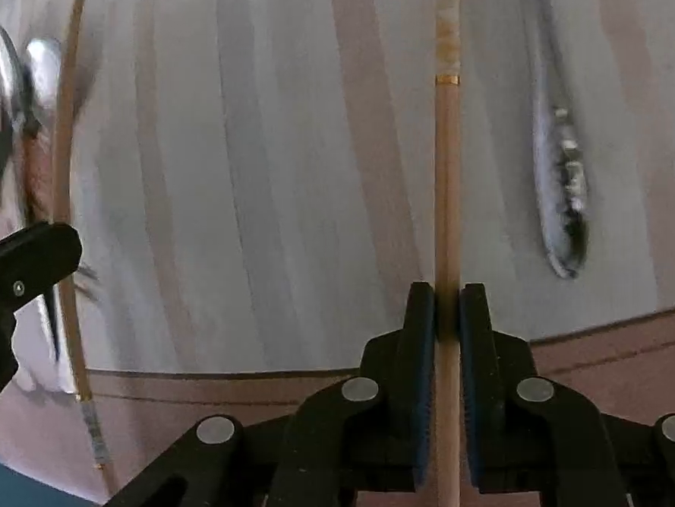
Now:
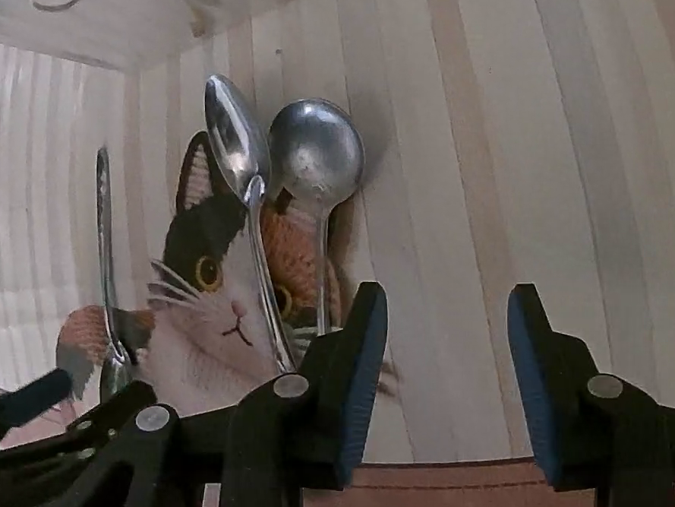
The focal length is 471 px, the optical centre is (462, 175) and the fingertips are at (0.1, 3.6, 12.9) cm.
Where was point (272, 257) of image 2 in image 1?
[27, 177]
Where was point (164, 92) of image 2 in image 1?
out of view
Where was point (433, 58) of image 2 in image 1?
out of view
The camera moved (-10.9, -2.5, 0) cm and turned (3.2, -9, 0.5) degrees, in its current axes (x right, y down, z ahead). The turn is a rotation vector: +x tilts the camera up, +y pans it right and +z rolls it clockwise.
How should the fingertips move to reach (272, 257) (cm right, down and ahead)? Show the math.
Same point in image 1: (27, 177)
Lens distortion: too large to triangulate
Depth by eye ≈ 18.6 cm
Right of the camera ≈ -8.0 cm
Down from the camera ≈ 3.5 cm
From the fingertips = (right, down, depth) − fingertips = (-8.0, 3.5, 18.6) − (0.1, 3.6, 12.9) = (-8.1, -0.1, 5.7) cm
Between the fingers? no
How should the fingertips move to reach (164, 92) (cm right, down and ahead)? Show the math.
Same point in image 1: out of view, so can't triangulate
Depth by eye ≈ 21.8 cm
Right of the camera ≈ -16.4 cm
Down from the camera ≈ -4.6 cm
From the fingertips = (right, down, depth) − fingertips = (-16.4, -4.6, 21.8) − (0.1, 3.6, 12.9) = (-16.5, -8.2, 8.9) cm
Between the fingers? no
